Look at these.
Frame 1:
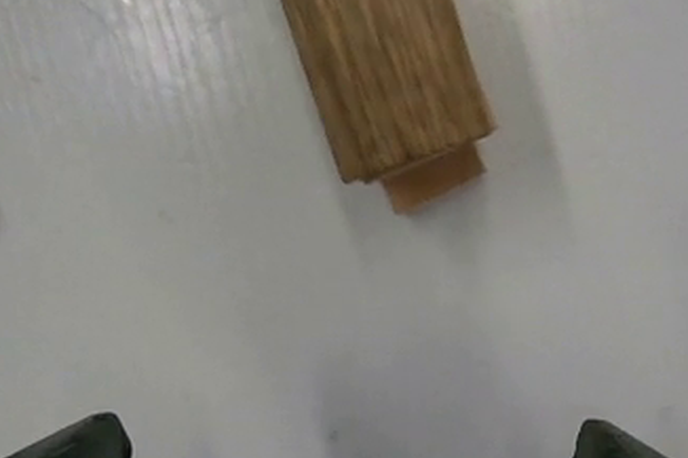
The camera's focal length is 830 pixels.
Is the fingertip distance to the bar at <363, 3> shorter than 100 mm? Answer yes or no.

yes

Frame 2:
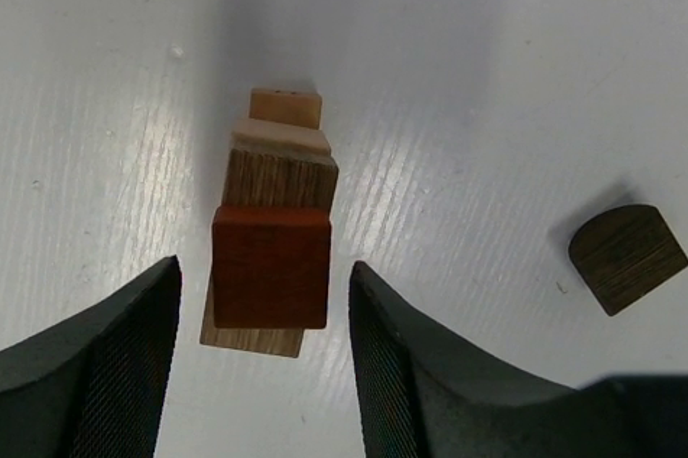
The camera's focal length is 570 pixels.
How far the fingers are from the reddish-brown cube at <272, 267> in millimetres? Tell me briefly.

The separation between the fingertips and the reddish-brown cube at <272, 267> measures 8 mm.

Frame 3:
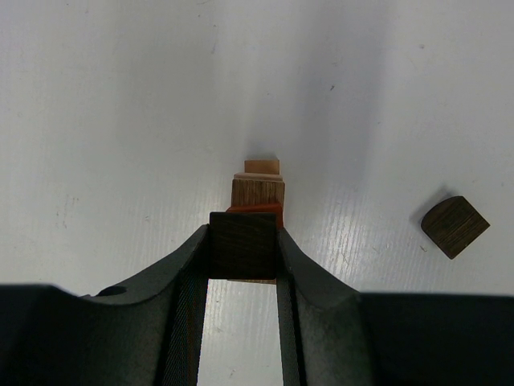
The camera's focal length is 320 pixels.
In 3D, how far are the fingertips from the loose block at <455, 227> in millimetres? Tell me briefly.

From the fingertips, the distance to the loose block at <455, 227> comes to 158 mm.

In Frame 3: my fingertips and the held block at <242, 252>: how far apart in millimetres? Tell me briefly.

The distance separating the held block at <242, 252> from the fingertips is 13 mm.

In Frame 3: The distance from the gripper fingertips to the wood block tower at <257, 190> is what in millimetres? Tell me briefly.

Straight-line range from the fingertips to the wood block tower at <257, 190>: 33 mm.

